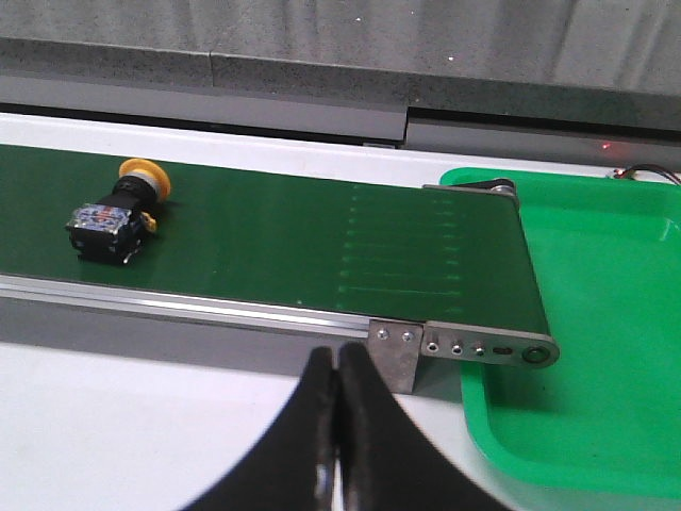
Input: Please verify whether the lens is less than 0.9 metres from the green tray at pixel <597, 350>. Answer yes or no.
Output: Yes.
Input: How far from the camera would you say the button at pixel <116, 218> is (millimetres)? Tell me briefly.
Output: The button at pixel <116, 218> appears at a camera distance of 344 millimetres.
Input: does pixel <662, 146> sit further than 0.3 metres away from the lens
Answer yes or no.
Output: Yes.
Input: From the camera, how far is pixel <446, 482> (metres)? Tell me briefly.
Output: In camera coordinates, pixel <446, 482> has a depth of 0.066 metres.
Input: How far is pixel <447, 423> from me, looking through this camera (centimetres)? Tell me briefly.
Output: The z-distance from the camera to pixel <447, 423> is 35.0 centimetres.
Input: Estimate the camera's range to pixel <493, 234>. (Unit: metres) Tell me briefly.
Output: From where the picture was taken, pixel <493, 234> is about 0.394 metres away.
